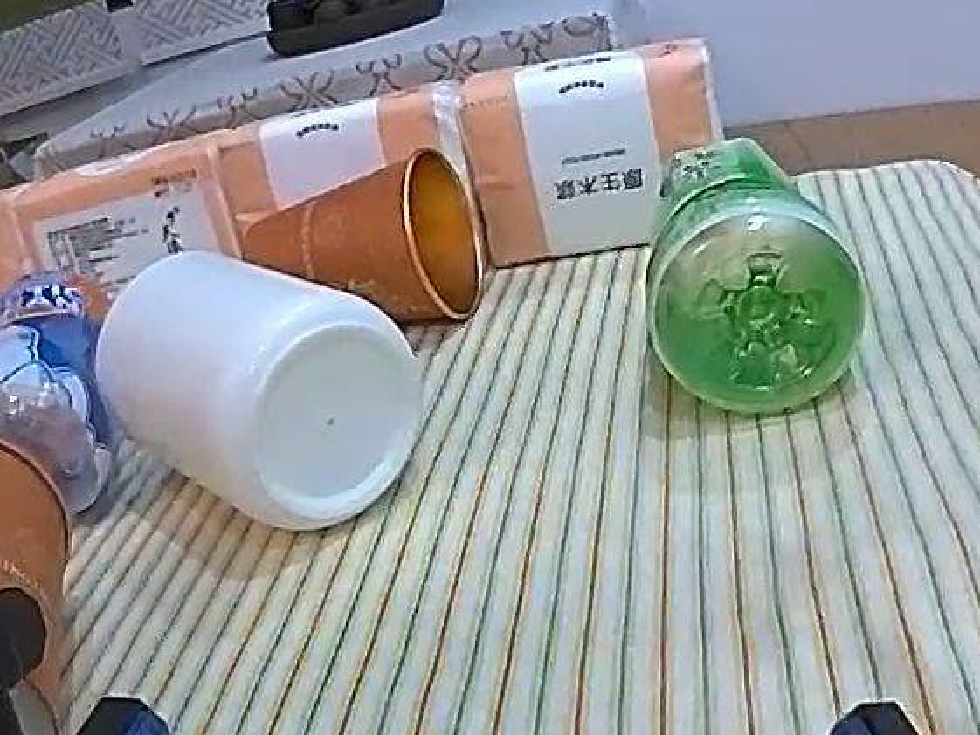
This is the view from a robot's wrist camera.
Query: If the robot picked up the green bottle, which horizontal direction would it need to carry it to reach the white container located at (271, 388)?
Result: left
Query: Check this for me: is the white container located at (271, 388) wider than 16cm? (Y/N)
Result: N
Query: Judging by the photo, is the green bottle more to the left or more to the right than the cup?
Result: right
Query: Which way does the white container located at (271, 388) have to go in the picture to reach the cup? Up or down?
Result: up
